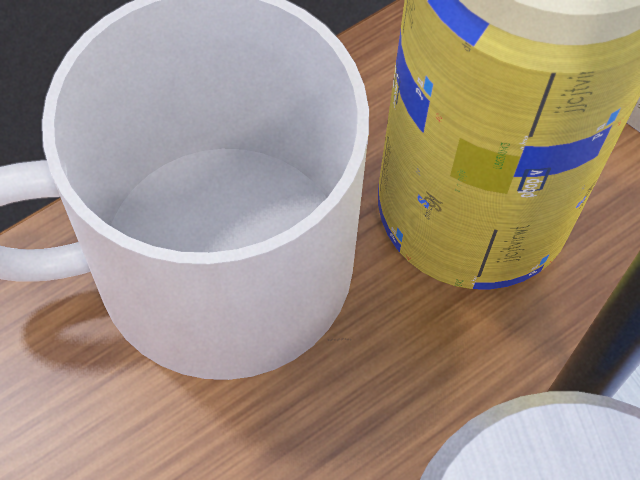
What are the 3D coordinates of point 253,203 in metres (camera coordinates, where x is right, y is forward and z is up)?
(-0.022, 0.381, 0.012)

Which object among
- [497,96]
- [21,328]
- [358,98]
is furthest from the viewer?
[21,328]

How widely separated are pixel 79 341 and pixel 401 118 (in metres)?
0.130

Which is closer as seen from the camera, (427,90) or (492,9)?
(492,9)

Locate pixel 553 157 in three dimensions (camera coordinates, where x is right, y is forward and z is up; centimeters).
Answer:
(6.0, 29.0, 2.1)

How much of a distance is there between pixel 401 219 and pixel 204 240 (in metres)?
0.068

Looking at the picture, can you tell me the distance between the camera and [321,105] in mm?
337

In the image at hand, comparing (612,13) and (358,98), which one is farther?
(358,98)

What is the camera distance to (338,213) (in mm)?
292

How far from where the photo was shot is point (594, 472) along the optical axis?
0.236m

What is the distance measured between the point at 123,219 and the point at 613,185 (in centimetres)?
16.9

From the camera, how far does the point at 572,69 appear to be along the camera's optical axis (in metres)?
0.254

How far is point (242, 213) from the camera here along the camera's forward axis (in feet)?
1.245

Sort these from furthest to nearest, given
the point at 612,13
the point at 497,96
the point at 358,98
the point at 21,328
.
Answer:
1. the point at 21,328
2. the point at 358,98
3. the point at 497,96
4. the point at 612,13

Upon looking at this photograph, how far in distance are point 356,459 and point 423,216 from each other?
0.078m

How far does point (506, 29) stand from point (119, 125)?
0.467ft

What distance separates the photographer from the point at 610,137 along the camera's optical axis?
0.971 ft

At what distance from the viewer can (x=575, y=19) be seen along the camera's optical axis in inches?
9.47

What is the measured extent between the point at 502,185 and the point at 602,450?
88mm

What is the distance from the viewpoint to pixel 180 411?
354 millimetres

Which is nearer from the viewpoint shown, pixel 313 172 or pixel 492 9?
pixel 492 9

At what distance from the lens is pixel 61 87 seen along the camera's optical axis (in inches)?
11.75

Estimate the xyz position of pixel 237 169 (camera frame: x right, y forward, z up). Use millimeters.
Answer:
(-28, 387, 24)
